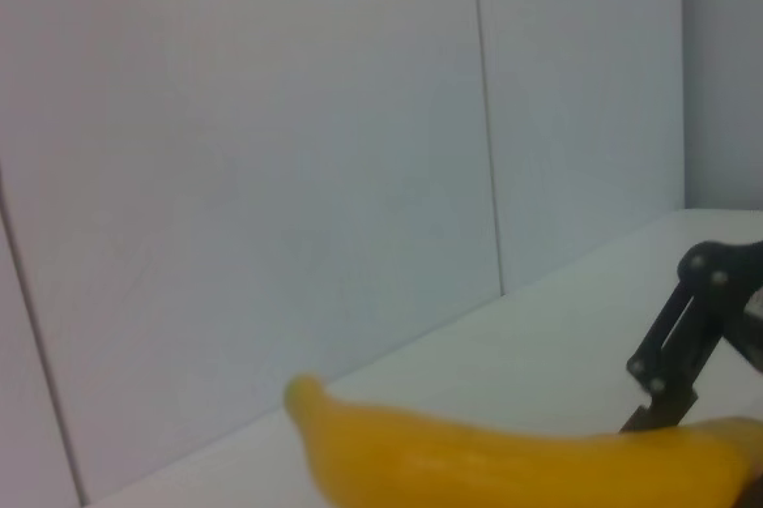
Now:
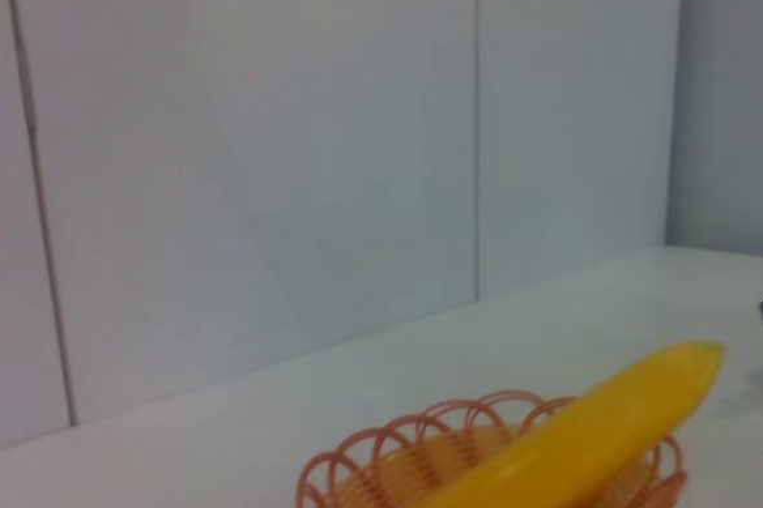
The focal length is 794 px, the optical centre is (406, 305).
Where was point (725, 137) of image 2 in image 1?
[741, 86]
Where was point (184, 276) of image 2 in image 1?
[188, 319]
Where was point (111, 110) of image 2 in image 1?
[84, 142]
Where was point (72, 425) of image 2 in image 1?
[81, 505]
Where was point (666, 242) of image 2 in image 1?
[685, 204]
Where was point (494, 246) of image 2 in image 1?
[514, 234]
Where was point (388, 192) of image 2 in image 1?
[400, 192]
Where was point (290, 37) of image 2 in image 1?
[278, 31]
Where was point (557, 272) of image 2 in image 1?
[579, 252]
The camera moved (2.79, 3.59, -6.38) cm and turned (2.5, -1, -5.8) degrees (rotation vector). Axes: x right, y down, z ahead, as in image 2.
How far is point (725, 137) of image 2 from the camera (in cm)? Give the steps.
Match in image 1: (741, 86)
Lens distortion: small
Corrected for the turn = (741, 86) rotated by (-2.5, 1, 5.8) degrees = (773, 157)
Disparity in x = 773 - 725 = 48 px
Pixels from centre = 773 - 406 = 367 px
Depth = (focal length * move right - pixels from centre * move ahead) / disparity = (794 * 2.79 - 367 * (-6.38)) / 48 = (2215.26 - (-2341.46)) / 48 = 4556.72 / 48 = 94.9 cm
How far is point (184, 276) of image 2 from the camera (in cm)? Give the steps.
Match in image 1: (188, 319)
Lens distortion: small
Corrected for the turn = (188, 319) rotated by (-2.5, 1, 5.8) degrees = (201, 332)
Disparity in y = 332 - 276 = 56 px
Pixels from centre = 332 - 305 = 27 px
Depth = (focal length * move down - pixels from centre * move ahead) / disparity = (794 * 3.59 - 27 * (-6.38)) / 56 = (2850.46 - (-172.26)) / 56 = 3022.72 / 56 = 54.0 cm
